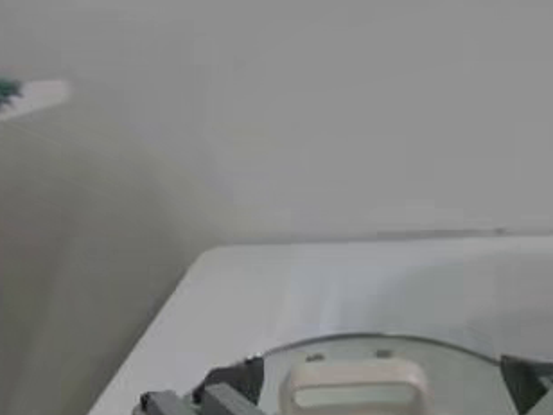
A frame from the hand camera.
| distance camera to the spot at (x=333, y=162) | 0.68 meters. |
| distance camera to the spot at (x=119, y=63) | 0.69 meters. |
| depth of the spot at (x=252, y=101) | 0.68 meters. |
